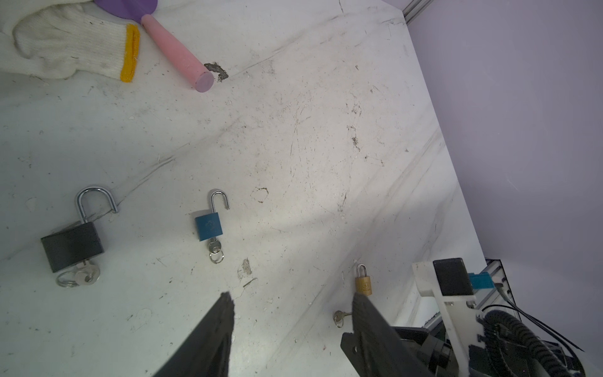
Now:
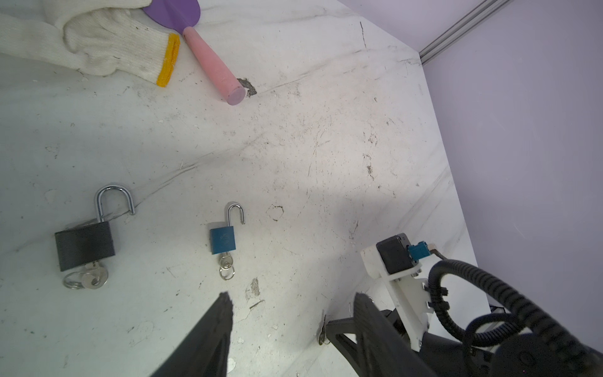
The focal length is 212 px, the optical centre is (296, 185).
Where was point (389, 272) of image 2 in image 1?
moved
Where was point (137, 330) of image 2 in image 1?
[136, 318]
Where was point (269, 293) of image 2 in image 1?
[261, 271]
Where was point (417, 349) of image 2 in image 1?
moved
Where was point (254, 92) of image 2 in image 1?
[226, 76]
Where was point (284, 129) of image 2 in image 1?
[261, 111]
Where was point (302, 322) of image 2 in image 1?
[296, 294]
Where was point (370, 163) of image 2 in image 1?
[355, 135]
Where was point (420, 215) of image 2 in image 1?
[411, 180]
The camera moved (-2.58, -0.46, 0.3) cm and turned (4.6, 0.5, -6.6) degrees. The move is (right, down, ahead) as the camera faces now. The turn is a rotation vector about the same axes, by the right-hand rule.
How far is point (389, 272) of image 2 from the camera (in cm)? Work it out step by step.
Match in image 1: it moved, so can't triangulate
Depth by eye ≈ 20.7 cm
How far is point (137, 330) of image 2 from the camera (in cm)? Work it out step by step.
Match in image 1: (136, 318)
Lens distortion: small, but non-square pixels can throw off triangulation
Depth by eye ≈ 18.1 cm
